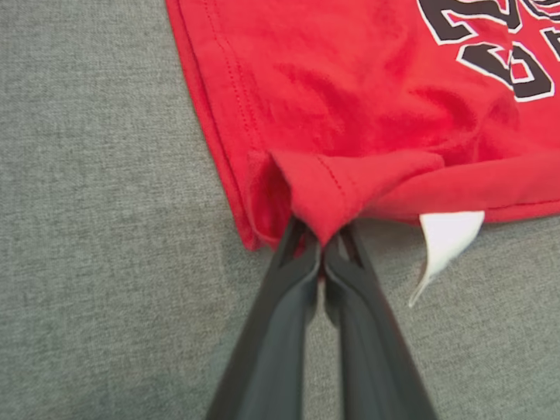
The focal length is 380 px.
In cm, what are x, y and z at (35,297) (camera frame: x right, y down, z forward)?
(-7.6, 2.7, 12.4)

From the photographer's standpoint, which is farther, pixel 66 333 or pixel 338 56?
pixel 338 56

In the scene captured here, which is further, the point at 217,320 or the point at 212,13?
the point at 212,13

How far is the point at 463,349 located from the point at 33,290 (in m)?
0.158

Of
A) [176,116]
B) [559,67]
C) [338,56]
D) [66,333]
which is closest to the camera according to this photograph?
[66,333]

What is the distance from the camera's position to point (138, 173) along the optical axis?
14.1cm

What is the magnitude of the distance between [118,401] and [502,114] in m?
0.208

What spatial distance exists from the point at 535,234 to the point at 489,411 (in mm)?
83

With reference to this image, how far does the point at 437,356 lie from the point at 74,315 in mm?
132

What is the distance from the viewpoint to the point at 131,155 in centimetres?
14.3

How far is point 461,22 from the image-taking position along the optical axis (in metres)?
0.205

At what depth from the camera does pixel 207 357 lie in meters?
0.130

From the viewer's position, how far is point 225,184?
0.480ft

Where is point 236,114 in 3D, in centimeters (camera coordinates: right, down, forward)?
(-1.8, -3.9, 15.4)

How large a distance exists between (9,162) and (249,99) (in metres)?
0.088

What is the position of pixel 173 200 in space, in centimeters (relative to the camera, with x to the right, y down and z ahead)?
(-3.9, -0.4, 14.1)

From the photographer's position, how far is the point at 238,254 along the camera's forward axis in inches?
5.55

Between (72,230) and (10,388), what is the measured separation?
4.9 cm

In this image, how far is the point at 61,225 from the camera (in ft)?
0.430

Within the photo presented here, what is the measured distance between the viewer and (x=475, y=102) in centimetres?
17.6

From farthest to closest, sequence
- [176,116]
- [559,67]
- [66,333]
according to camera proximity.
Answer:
1. [559,67]
2. [176,116]
3. [66,333]

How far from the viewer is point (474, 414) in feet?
0.487

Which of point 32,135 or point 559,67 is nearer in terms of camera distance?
point 32,135
